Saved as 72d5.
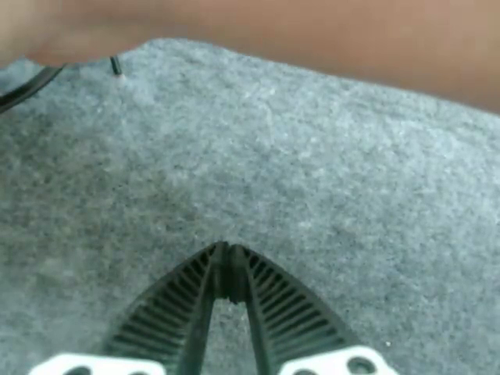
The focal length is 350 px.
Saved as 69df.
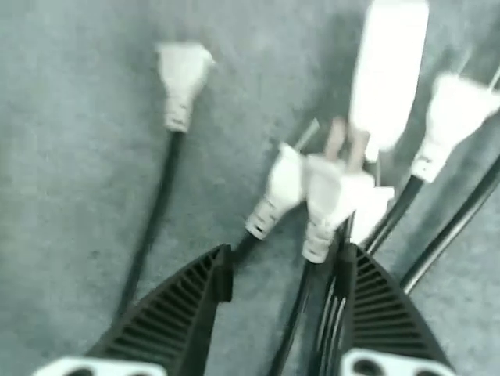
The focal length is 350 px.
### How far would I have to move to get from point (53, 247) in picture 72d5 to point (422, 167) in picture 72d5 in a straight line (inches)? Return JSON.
{"estimate_in": 6.7}

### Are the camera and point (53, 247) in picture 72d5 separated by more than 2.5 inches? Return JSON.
{"estimate": true}

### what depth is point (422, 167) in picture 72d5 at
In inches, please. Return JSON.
{"estimate_in": 7.0}

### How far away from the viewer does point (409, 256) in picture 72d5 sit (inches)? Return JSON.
{"estimate_in": 6.5}

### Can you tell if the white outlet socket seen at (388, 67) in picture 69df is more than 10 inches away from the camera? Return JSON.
{"estimate": false}

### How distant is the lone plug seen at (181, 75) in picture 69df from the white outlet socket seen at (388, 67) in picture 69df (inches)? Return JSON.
{"estimate_in": 3.6}

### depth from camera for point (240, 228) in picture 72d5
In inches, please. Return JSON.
{"estimate_in": 6.0}

